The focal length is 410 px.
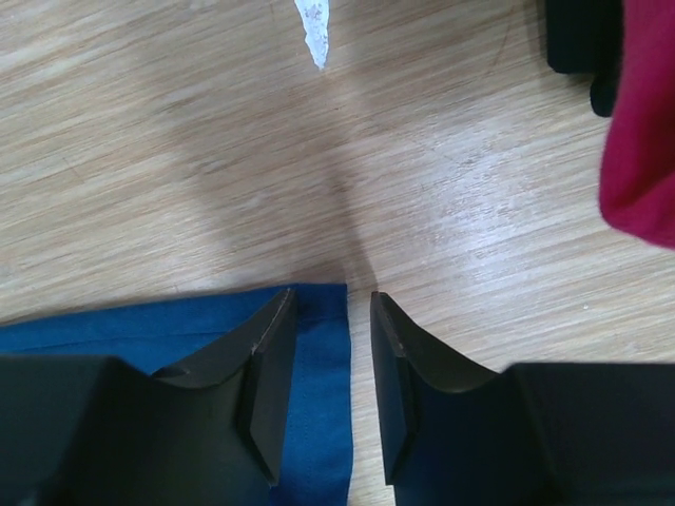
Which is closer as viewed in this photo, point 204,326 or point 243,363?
point 243,363

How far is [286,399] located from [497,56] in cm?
12.3

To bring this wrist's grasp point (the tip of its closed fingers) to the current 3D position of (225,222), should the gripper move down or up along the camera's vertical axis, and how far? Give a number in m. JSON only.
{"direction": "up", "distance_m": 0.029}

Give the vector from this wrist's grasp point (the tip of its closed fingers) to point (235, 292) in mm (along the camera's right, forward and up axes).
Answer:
(-36, 7, 3)

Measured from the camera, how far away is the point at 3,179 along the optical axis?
0.471 feet

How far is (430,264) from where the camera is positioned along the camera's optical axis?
152 mm

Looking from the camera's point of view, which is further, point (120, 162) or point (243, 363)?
point (120, 162)

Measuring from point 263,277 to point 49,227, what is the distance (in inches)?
3.15

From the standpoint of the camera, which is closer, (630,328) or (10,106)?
(10,106)

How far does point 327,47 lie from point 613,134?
9.8 cm

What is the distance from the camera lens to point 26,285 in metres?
0.16

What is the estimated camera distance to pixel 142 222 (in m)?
0.15

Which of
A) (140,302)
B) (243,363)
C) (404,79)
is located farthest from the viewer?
(140,302)

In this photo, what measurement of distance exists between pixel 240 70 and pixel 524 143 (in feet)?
0.32

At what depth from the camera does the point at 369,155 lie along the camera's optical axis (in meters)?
0.14

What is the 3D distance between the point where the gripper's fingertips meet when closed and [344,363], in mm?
31

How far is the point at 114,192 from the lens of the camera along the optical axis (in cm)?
14.5

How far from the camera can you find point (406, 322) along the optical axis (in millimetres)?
111

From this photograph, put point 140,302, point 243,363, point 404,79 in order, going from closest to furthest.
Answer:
point 243,363 < point 404,79 < point 140,302

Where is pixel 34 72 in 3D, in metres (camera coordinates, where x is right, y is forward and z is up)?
(-0.099, 0.132, 0.058)

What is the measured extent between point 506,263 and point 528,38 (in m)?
0.07

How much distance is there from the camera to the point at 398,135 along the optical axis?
13.7cm

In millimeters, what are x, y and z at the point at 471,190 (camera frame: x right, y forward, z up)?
(46, 143, 22)

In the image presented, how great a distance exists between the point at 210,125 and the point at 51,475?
12.5 cm

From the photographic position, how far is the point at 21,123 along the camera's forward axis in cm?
13.7

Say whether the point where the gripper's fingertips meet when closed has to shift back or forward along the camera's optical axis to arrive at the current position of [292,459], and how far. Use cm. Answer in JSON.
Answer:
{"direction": "forward", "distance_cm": 3.5}

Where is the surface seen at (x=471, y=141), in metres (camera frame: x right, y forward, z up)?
(0.044, 0.138, 0.037)
